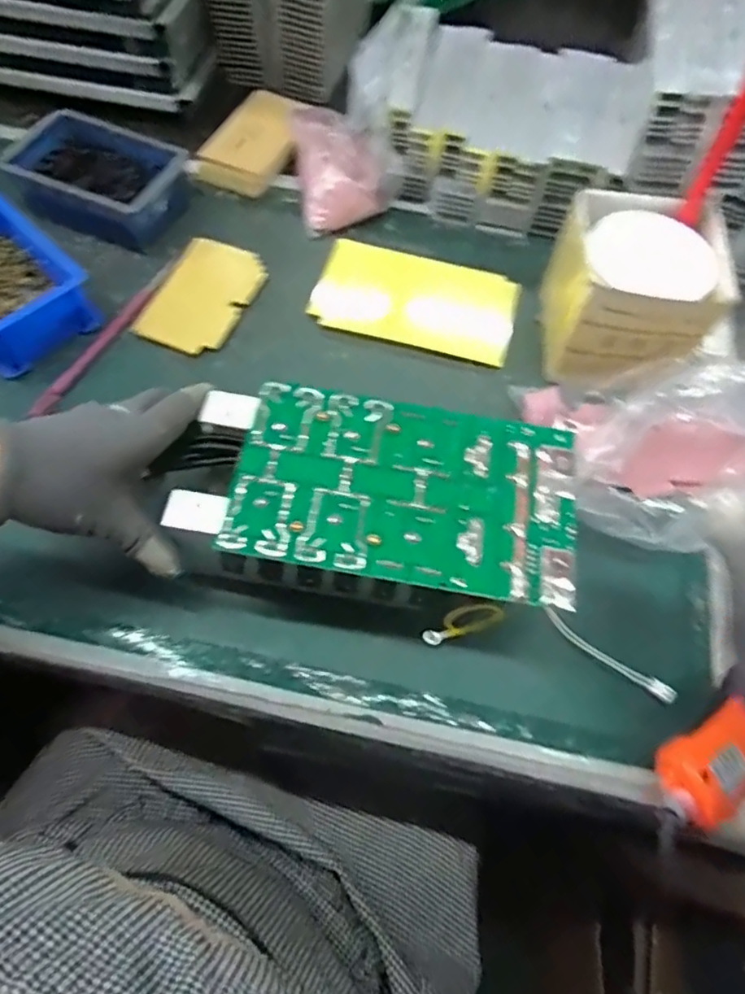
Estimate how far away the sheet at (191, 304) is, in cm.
53.9
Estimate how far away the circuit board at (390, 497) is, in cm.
38.7
